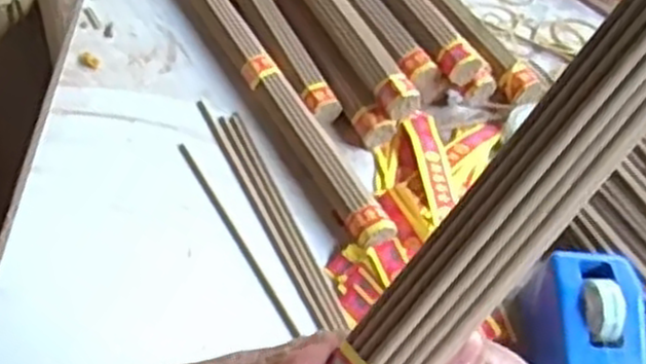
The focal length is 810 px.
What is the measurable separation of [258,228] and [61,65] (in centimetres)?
20.6

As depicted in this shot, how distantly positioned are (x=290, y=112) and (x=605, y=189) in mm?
216

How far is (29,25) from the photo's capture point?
2.386 ft

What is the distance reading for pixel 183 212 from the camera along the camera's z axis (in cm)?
53.1

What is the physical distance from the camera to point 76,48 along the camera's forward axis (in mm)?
606

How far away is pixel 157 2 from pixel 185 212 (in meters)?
0.21

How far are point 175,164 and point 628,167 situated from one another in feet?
0.99

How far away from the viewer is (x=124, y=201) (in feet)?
1.73

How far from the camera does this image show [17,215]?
0.50m

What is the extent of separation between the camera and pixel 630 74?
21.0cm

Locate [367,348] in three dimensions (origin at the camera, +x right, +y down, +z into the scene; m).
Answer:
(0.011, 0.044, 0.215)

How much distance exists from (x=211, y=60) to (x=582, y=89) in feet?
1.43

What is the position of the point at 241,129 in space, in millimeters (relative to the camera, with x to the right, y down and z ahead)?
(-59, -38, 580)

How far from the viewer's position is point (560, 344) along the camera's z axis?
1.591ft

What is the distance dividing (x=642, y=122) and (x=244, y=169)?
14.67 inches

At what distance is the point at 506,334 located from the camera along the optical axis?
20.02 inches

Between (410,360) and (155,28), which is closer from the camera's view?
(410,360)

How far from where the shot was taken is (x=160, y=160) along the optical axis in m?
0.55

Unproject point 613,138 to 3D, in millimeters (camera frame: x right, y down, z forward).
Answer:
(71, -11, 211)
